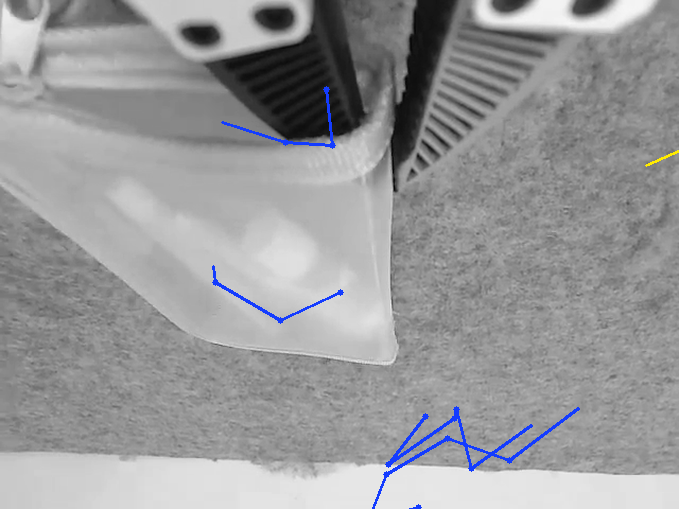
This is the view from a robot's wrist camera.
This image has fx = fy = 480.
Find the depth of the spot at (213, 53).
74 millimeters
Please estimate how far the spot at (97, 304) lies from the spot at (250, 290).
124 millimeters
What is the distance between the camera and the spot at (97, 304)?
295 millimeters
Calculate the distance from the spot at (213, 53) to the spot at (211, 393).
317 millimeters
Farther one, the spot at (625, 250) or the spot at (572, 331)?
the spot at (572, 331)
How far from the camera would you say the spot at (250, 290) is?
233 millimeters
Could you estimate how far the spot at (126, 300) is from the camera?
292 millimeters
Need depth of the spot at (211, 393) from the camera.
351 millimeters
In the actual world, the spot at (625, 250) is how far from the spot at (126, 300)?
281 millimeters
